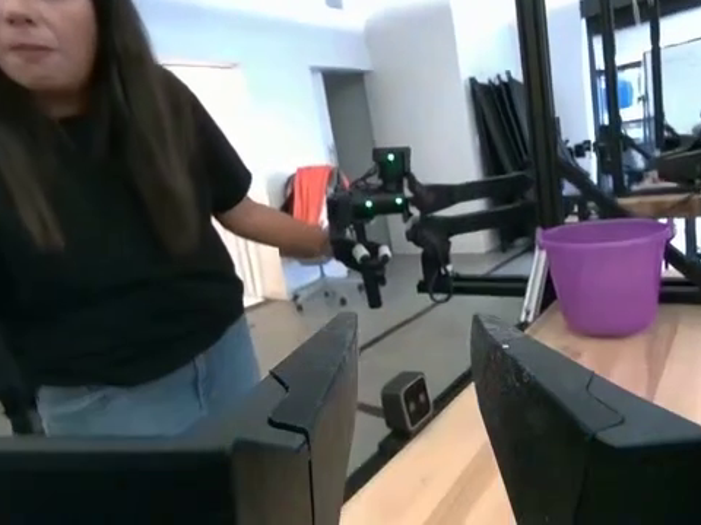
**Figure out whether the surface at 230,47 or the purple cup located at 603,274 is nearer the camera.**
The purple cup located at 603,274, it seems.

